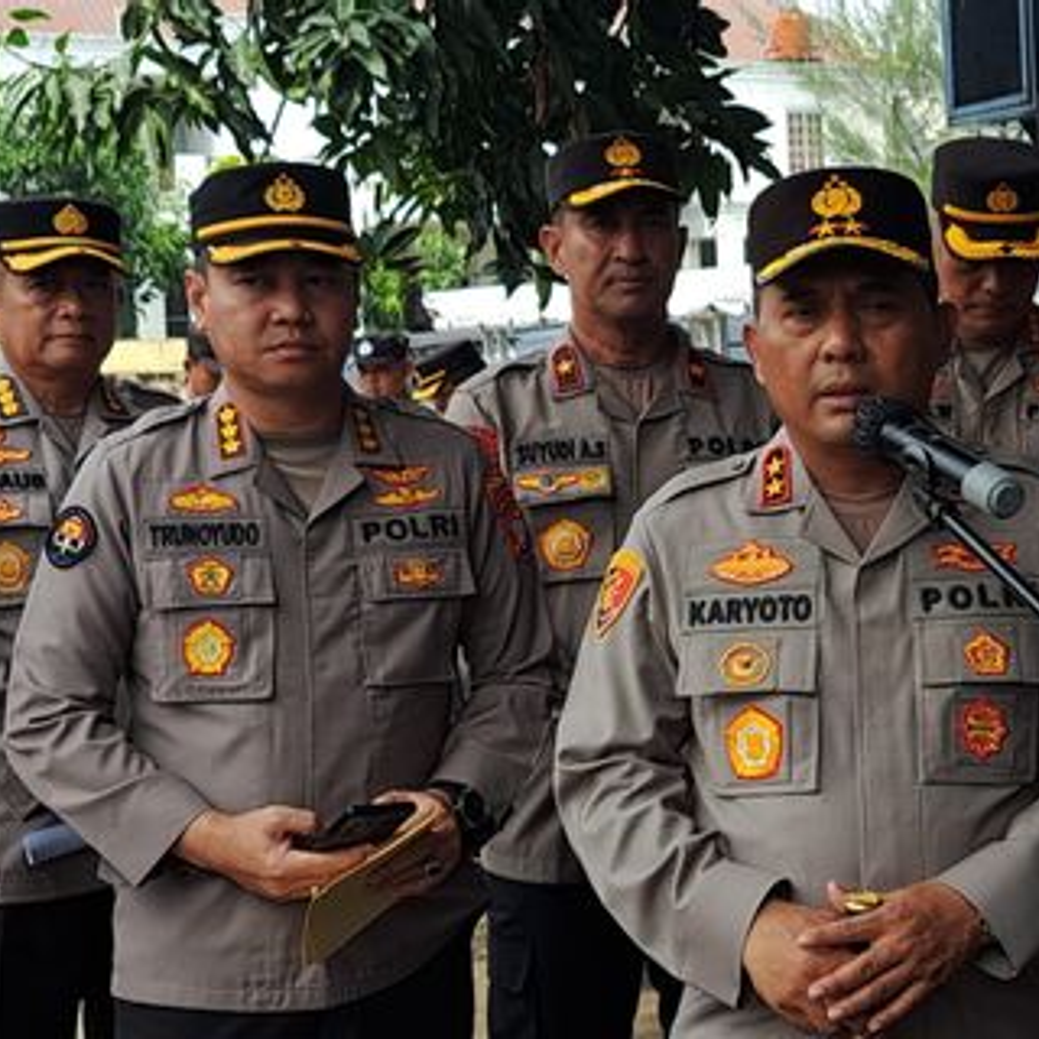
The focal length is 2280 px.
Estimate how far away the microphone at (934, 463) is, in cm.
256.2
